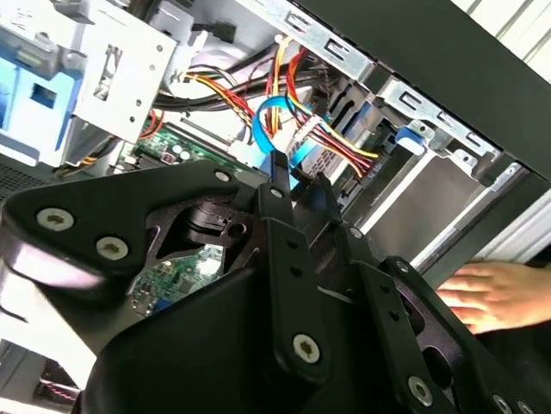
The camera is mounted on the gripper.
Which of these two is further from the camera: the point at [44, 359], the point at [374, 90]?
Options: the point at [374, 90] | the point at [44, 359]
the point at [44, 359]
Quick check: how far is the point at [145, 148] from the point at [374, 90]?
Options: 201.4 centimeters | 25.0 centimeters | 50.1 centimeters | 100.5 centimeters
25.0 centimeters
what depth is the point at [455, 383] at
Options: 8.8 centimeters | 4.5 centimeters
8.8 centimeters
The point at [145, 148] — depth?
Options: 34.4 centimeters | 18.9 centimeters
34.4 centimeters
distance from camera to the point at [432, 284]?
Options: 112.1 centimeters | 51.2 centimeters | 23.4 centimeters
23.4 centimeters
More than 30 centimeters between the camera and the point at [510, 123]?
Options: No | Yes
No
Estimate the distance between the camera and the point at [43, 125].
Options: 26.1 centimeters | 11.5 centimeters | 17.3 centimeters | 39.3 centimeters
17.3 centimeters
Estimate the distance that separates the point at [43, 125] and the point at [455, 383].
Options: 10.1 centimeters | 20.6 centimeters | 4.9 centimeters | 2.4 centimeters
20.6 centimeters
